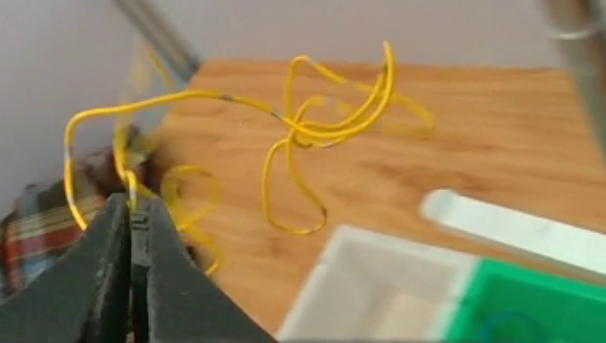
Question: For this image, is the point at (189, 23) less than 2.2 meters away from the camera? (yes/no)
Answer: Yes

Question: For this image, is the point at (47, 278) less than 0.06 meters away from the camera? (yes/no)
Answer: No

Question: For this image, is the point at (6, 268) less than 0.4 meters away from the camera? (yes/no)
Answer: No

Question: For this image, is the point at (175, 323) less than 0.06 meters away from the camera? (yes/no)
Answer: No

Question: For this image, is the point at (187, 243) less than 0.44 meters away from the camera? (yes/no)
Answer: No

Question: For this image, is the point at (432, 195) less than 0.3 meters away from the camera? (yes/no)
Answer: No

